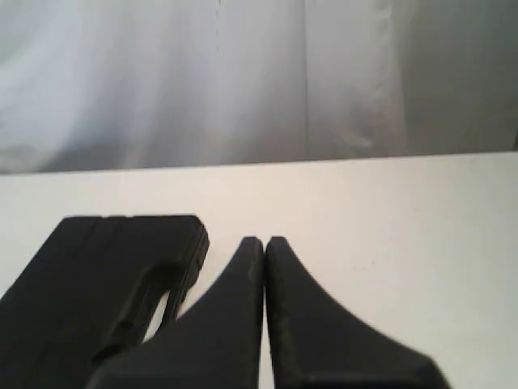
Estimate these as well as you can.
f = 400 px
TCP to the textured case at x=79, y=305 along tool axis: 27 centimeters.
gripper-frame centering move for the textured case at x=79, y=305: 20 centimeters left, then 22 centimeters down.
